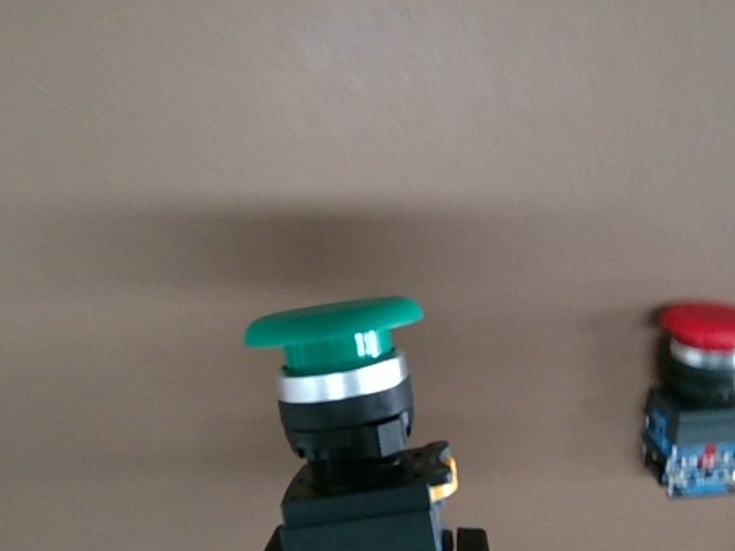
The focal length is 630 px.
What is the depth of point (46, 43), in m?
0.223
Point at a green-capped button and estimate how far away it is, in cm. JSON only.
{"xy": [340, 335], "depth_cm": 12.9}
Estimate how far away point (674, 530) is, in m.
0.303
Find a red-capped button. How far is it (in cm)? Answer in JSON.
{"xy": [701, 325], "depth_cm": 25.0}
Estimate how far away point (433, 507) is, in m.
0.134
